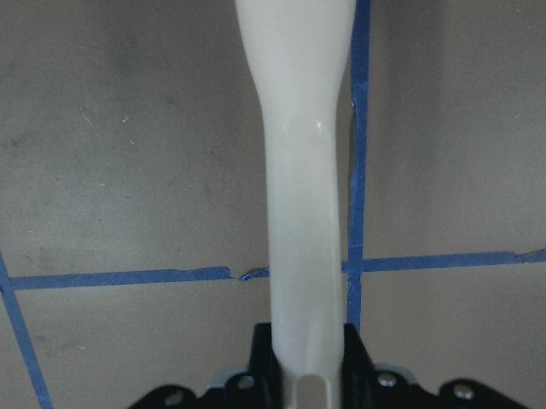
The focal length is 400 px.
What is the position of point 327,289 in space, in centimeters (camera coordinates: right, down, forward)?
(1.7, 2.7, 12.6)

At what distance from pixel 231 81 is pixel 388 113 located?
91mm

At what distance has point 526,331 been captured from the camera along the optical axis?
0.288 m

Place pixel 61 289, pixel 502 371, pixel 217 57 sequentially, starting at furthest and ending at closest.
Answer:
pixel 502 371 > pixel 61 289 > pixel 217 57

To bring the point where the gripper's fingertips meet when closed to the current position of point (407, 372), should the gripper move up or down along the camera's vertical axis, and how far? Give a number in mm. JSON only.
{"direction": "down", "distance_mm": 69}

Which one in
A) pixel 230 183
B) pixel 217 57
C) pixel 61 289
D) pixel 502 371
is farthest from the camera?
pixel 502 371

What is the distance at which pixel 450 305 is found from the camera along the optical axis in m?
0.278

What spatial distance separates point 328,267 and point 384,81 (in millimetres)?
137

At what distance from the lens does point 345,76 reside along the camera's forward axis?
21.9 cm

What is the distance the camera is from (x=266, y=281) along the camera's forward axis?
10.61 inches

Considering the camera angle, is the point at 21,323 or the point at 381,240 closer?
the point at 381,240

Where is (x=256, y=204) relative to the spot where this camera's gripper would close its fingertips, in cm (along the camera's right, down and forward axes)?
(-2.3, -5.9, 8.8)

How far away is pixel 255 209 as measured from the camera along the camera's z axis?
249 millimetres

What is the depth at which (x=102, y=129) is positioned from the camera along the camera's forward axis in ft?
0.754

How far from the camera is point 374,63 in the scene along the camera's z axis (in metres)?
0.217

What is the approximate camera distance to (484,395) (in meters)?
0.102

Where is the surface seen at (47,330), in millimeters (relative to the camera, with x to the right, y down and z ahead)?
(-162, 89, 282)

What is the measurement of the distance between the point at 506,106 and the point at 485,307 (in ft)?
0.460

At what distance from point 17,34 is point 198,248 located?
6.15 inches

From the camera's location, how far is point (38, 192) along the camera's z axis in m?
0.243

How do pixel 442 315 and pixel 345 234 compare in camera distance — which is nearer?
pixel 345 234

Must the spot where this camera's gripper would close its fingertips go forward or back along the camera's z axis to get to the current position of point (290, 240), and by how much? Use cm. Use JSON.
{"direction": "back", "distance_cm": 3.4}

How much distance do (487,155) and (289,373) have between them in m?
0.187

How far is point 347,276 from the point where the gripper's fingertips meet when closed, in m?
0.114

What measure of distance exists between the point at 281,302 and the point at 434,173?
157 mm

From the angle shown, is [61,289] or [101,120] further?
[61,289]

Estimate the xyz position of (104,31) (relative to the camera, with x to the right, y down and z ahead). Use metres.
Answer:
(-0.090, -0.093, 0.210)
